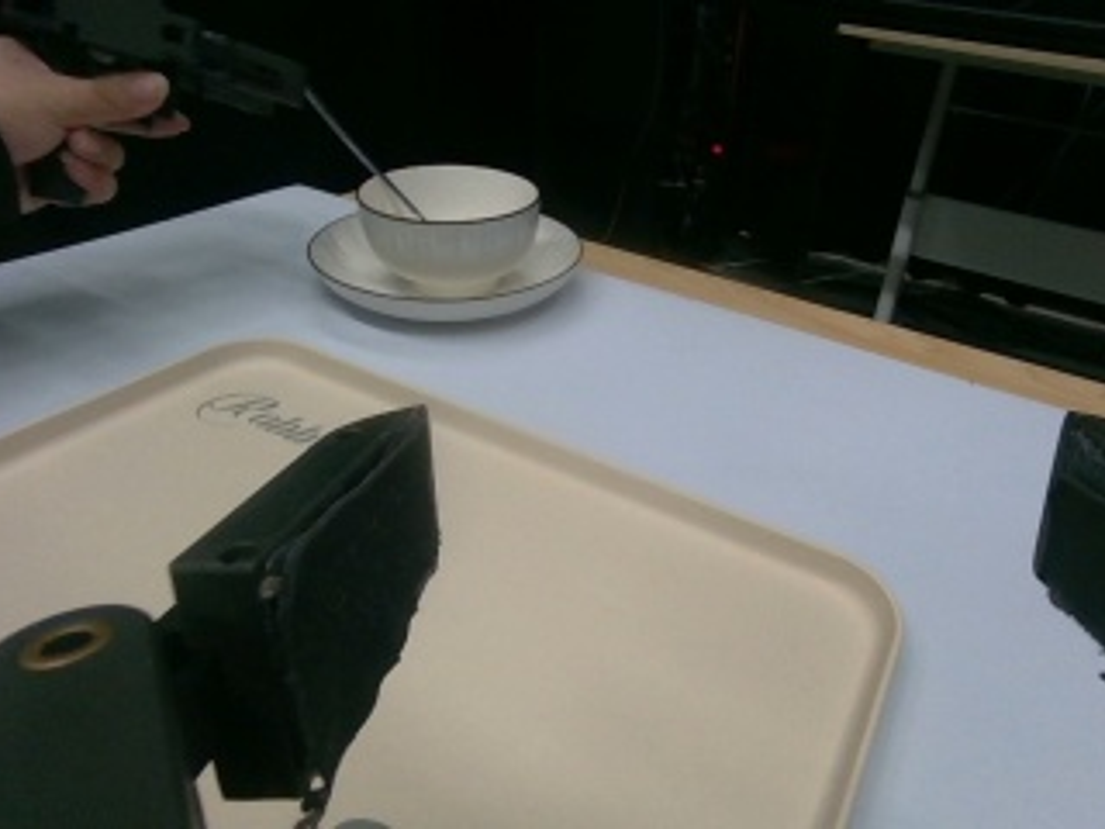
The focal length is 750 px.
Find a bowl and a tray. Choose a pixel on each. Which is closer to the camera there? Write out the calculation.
Bowl: pixel (457, 250), depth: about 44.9 cm
Tray: pixel (640, 678), depth: about 26.5 cm
Depths: 26.5 < 44.9
Closer: tray
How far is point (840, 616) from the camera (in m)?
0.298
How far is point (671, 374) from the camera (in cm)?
45.0
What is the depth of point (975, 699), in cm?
27.3
